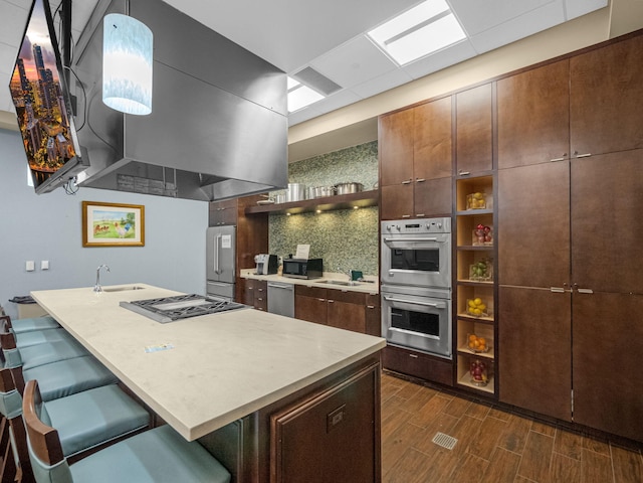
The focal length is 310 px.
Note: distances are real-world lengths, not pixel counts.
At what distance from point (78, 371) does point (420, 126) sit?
324 cm

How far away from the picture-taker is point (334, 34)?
88.0 inches

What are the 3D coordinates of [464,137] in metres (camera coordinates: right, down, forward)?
(1.28, -0.93, 2.79)

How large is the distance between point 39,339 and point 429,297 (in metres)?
3.16

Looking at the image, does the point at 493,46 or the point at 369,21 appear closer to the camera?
the point at 369,21

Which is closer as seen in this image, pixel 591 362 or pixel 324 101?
pixel 591 362

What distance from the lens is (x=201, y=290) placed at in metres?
5.65

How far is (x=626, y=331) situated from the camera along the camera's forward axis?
82.3 inches

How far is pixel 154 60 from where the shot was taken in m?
1.69

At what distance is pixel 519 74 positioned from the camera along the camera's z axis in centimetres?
252

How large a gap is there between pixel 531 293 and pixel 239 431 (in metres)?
2.42

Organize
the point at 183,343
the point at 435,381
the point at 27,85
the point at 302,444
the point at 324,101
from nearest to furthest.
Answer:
the point at 302,444 → the point at 183,343 → the point at 27,85 → the point at 435,381 → the point at 324,101

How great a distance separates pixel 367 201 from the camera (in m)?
3.86

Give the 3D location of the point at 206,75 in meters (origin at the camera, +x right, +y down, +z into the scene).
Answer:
(-0.71, -1.02, 1.93)

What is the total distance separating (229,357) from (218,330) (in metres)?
0.46

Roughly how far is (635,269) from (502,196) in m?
0.95

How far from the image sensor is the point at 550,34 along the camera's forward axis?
8.15 feet

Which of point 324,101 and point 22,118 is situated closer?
point 22,118

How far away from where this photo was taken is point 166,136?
1.71m

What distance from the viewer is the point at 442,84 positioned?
3.04 meters

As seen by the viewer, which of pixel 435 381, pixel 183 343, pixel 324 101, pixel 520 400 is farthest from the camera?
pixel 324 101

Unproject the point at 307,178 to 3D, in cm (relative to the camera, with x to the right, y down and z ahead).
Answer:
(-22, -103, 509)

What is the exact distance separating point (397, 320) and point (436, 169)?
155 cm
